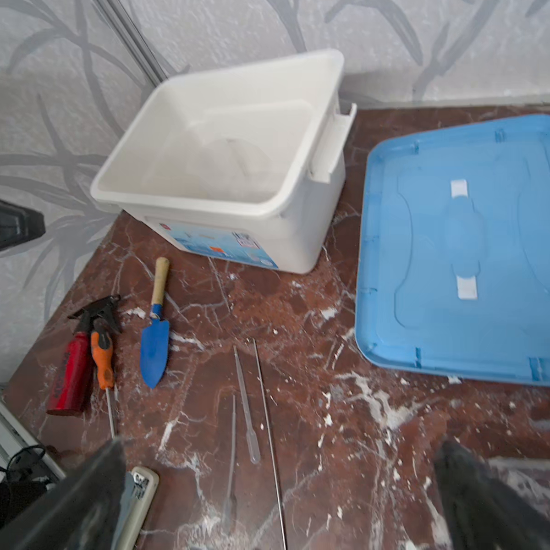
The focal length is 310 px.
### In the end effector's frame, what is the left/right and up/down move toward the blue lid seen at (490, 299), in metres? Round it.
0.24 m to the right and 0.09 m down

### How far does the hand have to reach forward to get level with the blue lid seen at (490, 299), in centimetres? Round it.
24 cm

